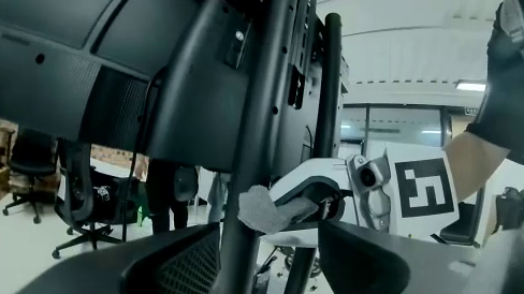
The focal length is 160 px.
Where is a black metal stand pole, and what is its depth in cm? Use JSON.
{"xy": [257, 141], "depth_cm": 18.8}
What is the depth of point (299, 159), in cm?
44.4
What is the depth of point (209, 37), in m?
0.233
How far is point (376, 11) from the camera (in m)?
1.155
